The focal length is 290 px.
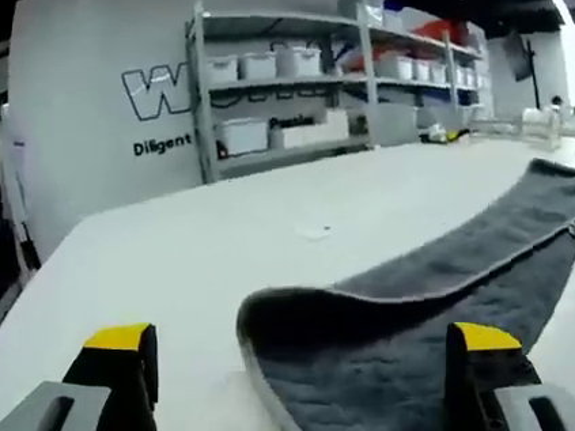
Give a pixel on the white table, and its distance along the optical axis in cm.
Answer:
(212, 244), 41.6 cm

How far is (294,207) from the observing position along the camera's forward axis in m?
0.54

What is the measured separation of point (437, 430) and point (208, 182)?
2.57 metres

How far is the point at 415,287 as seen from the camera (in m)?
0.22

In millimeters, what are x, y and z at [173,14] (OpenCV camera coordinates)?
(-1079, -1825, 2028)

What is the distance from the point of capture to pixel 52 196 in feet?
5.89

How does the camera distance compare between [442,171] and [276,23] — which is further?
[276,23]

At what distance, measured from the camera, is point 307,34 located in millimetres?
2547

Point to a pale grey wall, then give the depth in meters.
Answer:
(76,108), 1.803 meters

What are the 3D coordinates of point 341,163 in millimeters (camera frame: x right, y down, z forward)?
(178, -169, 928)

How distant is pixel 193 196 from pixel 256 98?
6.886 feet

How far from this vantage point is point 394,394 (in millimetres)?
122

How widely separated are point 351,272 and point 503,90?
5.95m

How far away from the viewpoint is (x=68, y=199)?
6.241ft

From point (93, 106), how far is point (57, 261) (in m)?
2.14

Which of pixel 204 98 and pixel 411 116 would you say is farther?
pixel 411 116

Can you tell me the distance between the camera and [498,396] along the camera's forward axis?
6.1cm

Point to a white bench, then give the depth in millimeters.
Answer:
[267,244], 384 millimeters

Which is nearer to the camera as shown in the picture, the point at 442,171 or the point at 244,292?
the point at 244,292

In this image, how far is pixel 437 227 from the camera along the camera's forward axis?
341 millimetres
